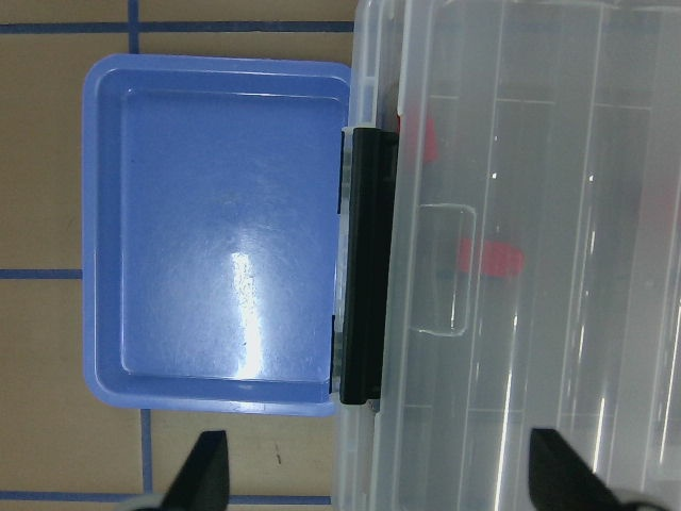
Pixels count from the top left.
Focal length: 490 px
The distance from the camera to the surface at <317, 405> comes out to 48 cm.
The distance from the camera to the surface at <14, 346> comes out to 51 cm.
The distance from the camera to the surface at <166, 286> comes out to 50 cm.
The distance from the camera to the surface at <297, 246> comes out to 49 cm.
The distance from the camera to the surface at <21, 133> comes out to 49 cm.
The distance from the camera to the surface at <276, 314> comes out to 50 cm.
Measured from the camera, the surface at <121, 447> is 51 cm away.
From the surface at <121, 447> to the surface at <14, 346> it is 15 cm.
